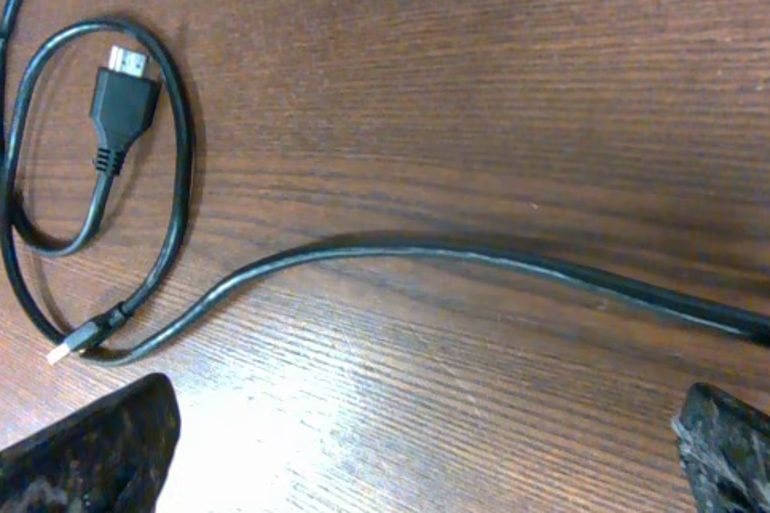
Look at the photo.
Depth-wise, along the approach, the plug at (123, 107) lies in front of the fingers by 14.0 centimeters.
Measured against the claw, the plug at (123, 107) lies left.
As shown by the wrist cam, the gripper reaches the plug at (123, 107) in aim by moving up.
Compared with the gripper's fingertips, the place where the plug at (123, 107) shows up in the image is higher.
